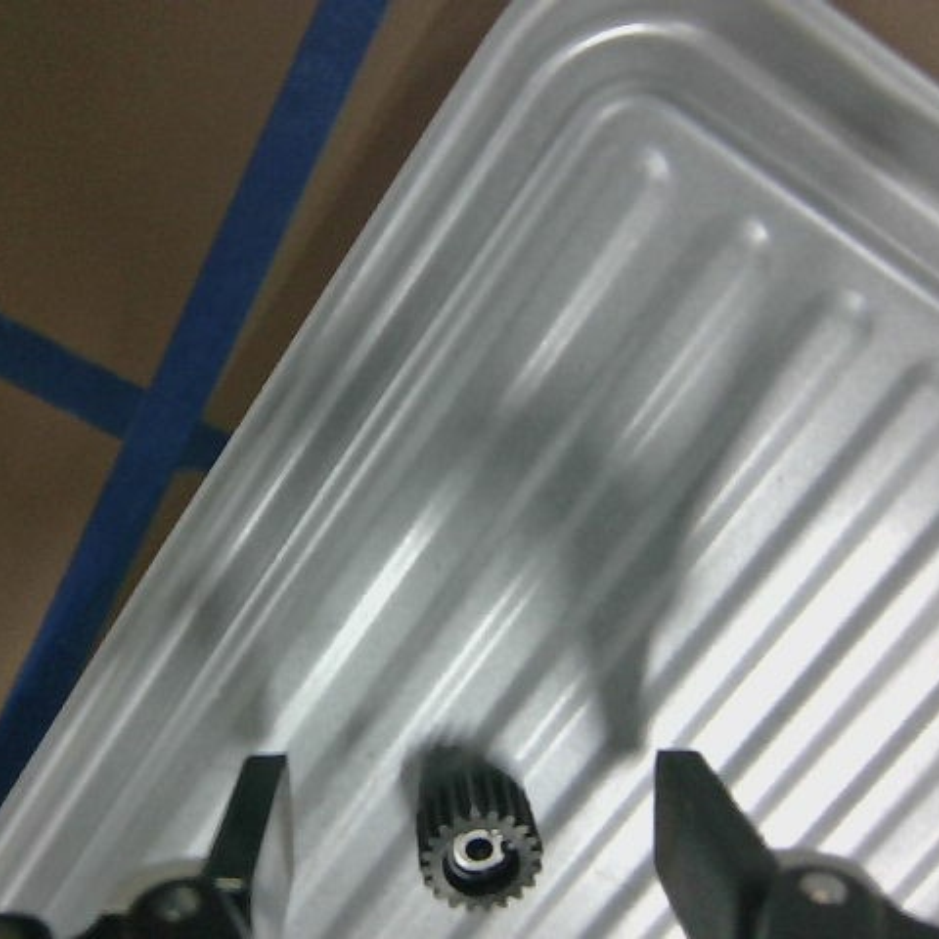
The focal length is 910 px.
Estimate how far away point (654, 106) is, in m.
0.138
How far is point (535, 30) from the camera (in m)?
0.130
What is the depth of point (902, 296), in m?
0.143
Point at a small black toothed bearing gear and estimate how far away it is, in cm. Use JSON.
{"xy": [480, 846], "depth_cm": 15.9}
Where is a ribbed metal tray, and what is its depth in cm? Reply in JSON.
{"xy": [626, 460], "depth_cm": 15.1}
